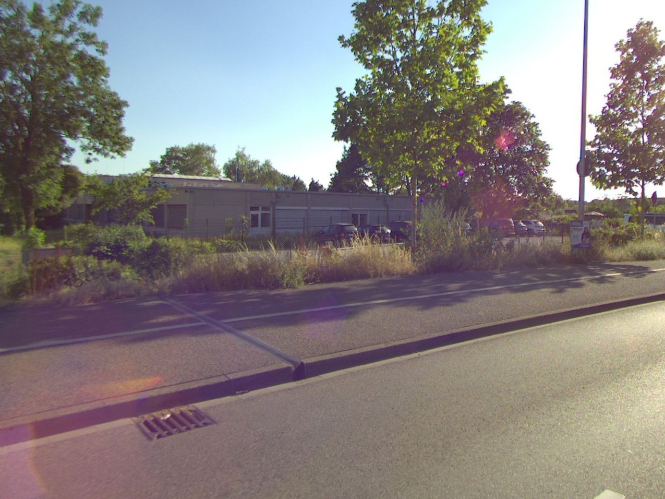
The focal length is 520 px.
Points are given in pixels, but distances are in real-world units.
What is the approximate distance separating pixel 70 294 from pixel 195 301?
1671 millimetres

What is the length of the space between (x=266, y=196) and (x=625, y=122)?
97.7ft

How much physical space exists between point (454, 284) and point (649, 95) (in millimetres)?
14152

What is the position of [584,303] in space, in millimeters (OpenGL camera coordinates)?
(4237, -875, -8440)

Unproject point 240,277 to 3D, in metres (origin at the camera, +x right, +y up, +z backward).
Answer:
(-1.63, -0.48, -9.47)

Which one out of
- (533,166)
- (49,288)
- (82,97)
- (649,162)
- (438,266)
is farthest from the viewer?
(533,166)

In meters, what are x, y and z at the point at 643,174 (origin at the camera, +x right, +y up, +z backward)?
(11.78, 2.74, -18.62)

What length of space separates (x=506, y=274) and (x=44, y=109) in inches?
1077

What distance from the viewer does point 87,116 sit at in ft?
98.8

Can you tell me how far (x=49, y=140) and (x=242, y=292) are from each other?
30.6 m

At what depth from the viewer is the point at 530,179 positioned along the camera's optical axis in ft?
172

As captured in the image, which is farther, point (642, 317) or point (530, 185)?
point (530, 185)

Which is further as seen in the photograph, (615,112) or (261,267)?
(615,112)

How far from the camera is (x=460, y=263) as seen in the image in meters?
12.7

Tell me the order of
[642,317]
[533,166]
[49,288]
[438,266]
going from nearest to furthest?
[642,317]
[49,288]
[438,266]
[533,166]

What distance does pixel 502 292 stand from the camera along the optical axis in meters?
9.28

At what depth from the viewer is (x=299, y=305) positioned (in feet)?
25.5

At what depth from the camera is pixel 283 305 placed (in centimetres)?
773

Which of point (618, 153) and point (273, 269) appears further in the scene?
point (618, 153)

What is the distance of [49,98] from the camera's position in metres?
29.0

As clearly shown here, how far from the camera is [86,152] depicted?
102ft

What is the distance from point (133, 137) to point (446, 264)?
2697 centimetres

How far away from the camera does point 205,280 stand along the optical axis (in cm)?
914
